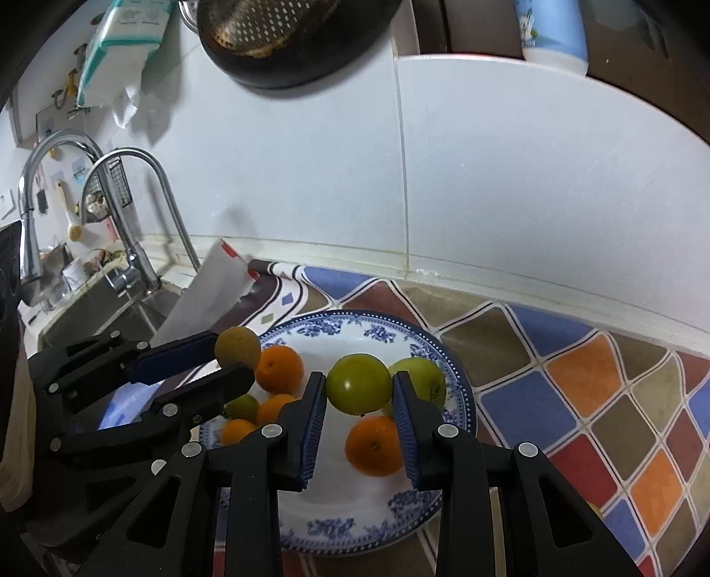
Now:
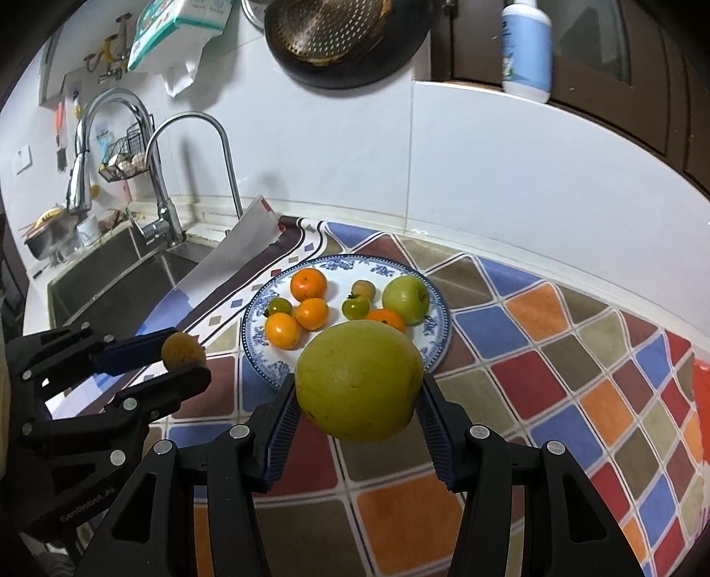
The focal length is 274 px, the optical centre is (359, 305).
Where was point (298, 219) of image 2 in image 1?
[271, 263]
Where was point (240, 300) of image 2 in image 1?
hidden
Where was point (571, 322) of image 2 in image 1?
[625, 378]
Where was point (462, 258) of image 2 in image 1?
[488, 311]
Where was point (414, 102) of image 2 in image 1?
[401, 88]
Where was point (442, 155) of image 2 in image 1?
[451, 162]
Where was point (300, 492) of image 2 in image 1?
out of view
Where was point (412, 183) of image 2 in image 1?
[411, 206]
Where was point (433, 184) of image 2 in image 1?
[441, 205]
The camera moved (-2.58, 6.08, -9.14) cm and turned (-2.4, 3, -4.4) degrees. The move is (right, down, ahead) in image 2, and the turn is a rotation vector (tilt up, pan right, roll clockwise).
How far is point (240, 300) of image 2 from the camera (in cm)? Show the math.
Same point in image 1: hidden, so can't triangulate
Depth ≈ 32.3 cm
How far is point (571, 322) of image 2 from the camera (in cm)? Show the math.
Same point in image 1: (625, 378)
Lens distortion: too large to triangulate
Depth ≈ 26.8 cm
